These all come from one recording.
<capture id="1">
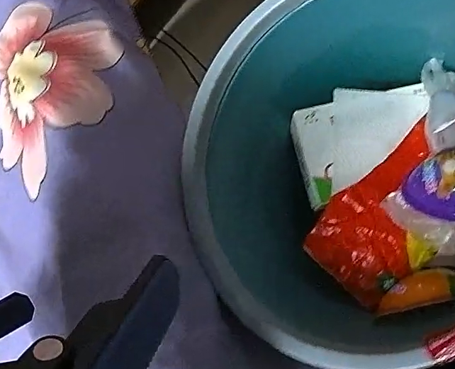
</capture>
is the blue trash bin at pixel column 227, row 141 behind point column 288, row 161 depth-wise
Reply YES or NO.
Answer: NO
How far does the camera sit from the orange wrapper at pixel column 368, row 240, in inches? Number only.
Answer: 10.9
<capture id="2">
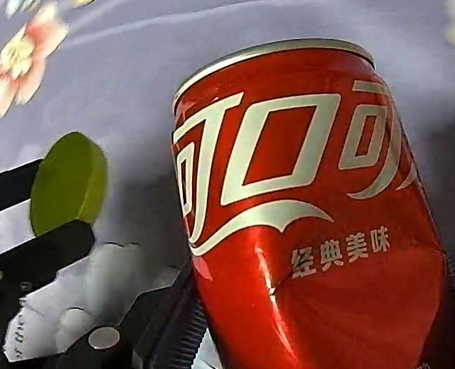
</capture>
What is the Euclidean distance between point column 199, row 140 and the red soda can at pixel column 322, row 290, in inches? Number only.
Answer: 1.7
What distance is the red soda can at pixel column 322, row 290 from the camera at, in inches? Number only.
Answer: 3.3
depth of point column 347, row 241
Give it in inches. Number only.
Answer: 3.4
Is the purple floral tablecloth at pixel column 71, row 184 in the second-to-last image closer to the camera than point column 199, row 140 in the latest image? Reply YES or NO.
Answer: NO
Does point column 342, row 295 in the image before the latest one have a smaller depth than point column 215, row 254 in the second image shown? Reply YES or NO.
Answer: NO
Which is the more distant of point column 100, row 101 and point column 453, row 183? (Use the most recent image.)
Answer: point column 100, row 101
